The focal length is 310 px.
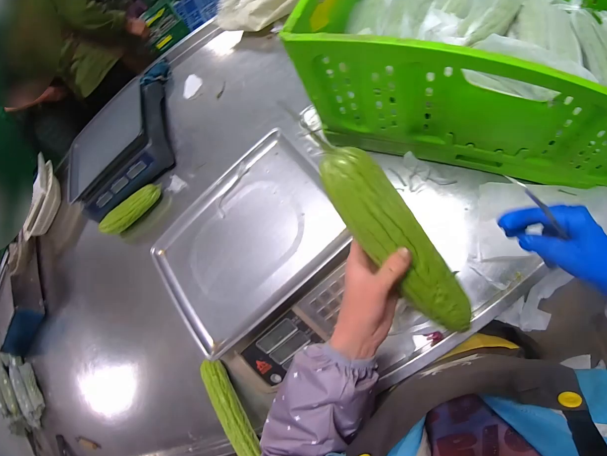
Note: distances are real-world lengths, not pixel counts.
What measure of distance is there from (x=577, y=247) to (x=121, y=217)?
850 mm

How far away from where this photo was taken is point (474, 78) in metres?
0.35

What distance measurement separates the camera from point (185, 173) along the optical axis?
72.6cm

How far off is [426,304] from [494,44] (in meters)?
0.38

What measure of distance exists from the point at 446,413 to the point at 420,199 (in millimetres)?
378

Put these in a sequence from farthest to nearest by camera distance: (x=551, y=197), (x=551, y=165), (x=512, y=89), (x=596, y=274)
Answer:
(x=551, y=197) > (x=551, y=165) > (x=512, y=89) > (x=596, y=274)

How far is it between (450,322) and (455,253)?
20.6 centimetres

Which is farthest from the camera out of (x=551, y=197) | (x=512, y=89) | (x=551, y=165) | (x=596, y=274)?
(x=551, y=197)

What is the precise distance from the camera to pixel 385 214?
0.837ft

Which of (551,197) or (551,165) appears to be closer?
(551,165)

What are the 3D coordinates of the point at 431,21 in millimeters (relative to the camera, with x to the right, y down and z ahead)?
(194, -336, 382)

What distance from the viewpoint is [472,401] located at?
0.723ft

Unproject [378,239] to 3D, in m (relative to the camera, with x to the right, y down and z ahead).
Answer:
(0.065, 0.010, 0.261)

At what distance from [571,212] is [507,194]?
28.9 cm

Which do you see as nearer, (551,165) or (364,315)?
(364,315)

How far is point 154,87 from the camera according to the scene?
0.74 metres

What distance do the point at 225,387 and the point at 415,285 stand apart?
41.8 centimetres

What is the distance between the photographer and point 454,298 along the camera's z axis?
29.1cm

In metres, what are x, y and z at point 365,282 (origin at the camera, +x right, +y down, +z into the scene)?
(0.057, 0.051, 0.280)

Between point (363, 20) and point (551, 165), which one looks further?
point (363, 20)

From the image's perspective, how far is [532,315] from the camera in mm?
936

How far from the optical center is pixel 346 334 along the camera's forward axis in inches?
11.08

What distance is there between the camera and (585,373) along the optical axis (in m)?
0.18
